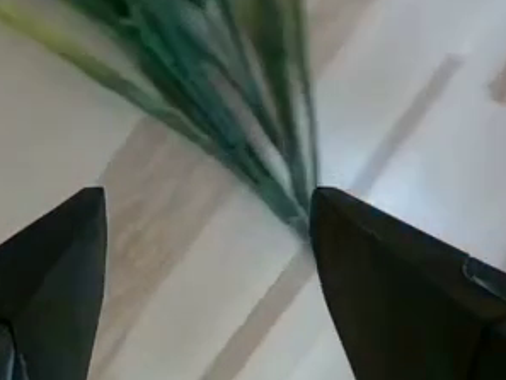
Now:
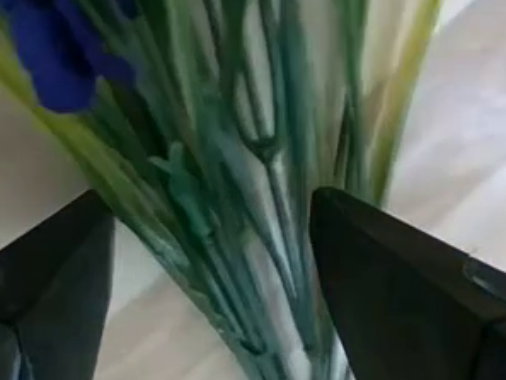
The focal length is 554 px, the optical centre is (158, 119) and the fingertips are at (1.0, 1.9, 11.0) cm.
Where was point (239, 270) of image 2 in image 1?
[206, 89]
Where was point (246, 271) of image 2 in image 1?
[212, 90]
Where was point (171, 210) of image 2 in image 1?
[144, 55]
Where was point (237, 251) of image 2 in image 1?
[201, 76]
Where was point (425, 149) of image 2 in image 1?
out of view
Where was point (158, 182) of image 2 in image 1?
[129, 36]
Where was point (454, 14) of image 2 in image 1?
out of view
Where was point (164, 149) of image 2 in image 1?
[127, 10]
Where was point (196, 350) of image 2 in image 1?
[190, 161]
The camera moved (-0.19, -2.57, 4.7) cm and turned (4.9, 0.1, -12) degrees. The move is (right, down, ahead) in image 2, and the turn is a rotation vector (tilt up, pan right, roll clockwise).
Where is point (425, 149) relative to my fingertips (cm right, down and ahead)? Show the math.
Match in image 1: out of view, so can't triangulate
Estimated depth ≈ 12.4 cm
Right of the camera = (x - centre x) × depth / focal length = (425 - 158) × 12.4 / 554 = 6.0 cm
Down from the camera = (y - centre y) × depth / focal length = (149 - 119) × 12.4 / 554 = 0.7 cm
Offset = (right, down, depth) - fingertips = (6.0, 0.7, 12.4) - (1.0, 1.9, 11.0) = (5.0, -1.2, 1.4) cm
Is that point where the fingertips would close? no
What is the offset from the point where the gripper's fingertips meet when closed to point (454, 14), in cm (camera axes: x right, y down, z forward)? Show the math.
Match in image 1: out of view, so can't triangulate
Estimated depth ≈ 11.3 cm
Right of the camera = (x - centre x) × depth / focal length = (454 - 158) × 11.3 / 554 = 6.0 cm
Down from the camera = (y - centre y) × depth / focal length = (14 - 119) × 11.3 / 554 = -2.1 cm
Offset = (right, down, depth) - fingertips = (6.0, -2.1, 11.3) - (1.0, 1.9, 11.0) = (5.0, -4.0, 0.3) cm
Is that point where the fingertips would close? no
